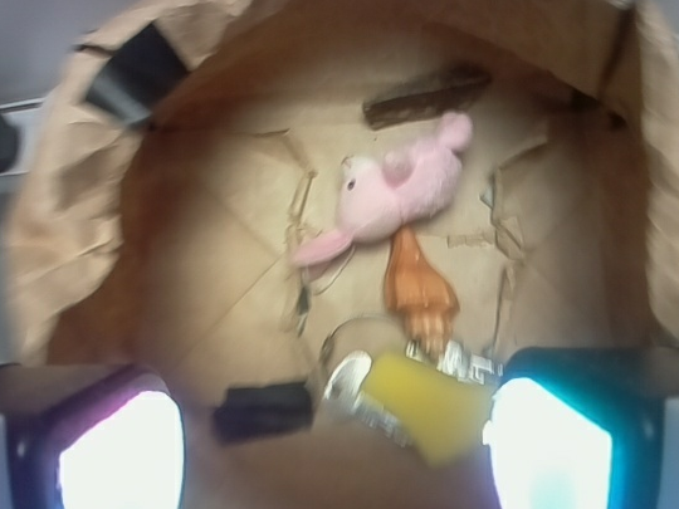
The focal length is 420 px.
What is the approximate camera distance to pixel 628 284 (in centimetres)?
19.9

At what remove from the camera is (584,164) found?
21.4 cm

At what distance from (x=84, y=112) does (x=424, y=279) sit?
159mm

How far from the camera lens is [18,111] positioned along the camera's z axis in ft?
0.891

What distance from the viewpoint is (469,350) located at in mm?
213

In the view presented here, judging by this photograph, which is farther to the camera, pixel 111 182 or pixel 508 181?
pixel 508 181

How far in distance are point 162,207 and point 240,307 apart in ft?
0.241

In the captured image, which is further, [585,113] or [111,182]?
[585,113]

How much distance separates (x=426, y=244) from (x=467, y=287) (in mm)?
30

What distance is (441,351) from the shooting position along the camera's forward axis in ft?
0.664

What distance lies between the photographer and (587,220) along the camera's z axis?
0.213 m

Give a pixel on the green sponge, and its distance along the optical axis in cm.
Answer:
(428, 405), 18.4 cm

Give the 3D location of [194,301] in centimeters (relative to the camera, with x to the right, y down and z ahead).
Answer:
(-8.0, 2.6, 22.6)

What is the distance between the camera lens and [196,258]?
0.749 feet

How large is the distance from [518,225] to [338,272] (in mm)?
96

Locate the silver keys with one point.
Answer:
(350, 382)

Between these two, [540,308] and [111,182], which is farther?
[540,308]

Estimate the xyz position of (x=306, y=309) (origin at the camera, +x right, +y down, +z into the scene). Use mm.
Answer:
(-18, 30, 222)

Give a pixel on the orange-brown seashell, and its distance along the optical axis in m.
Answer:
[420,288], 0.200 m

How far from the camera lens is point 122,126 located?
144 mm
